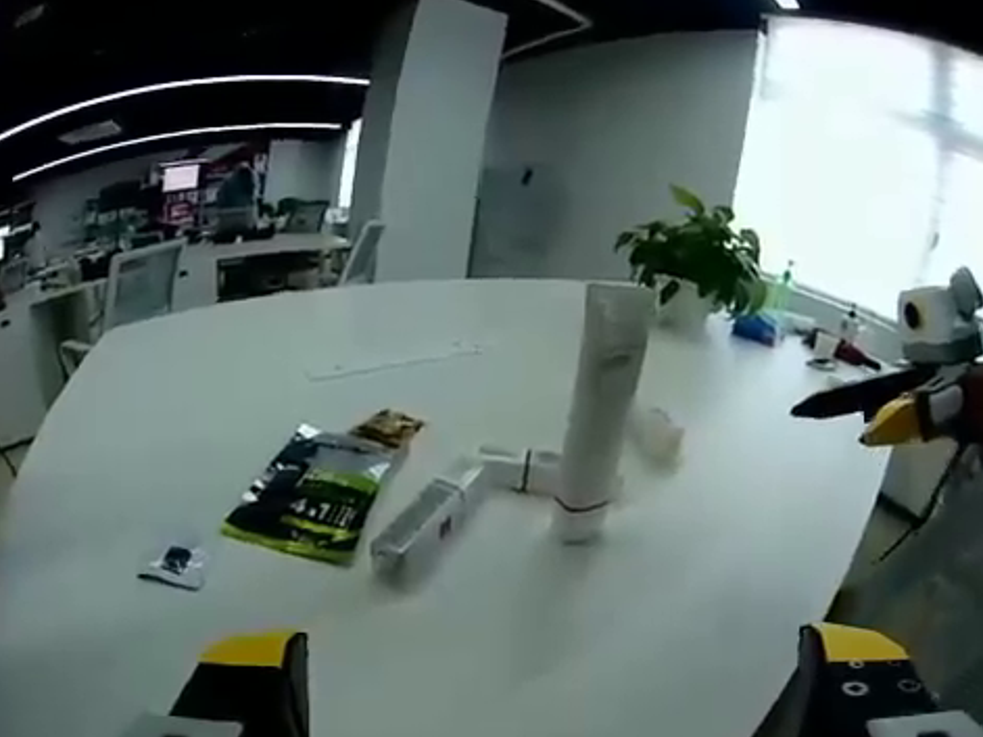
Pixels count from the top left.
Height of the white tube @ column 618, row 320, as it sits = 181 mm
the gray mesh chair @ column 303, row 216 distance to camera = 3019 mm
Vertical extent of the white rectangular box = 29 mm
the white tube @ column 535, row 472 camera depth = 364 mm
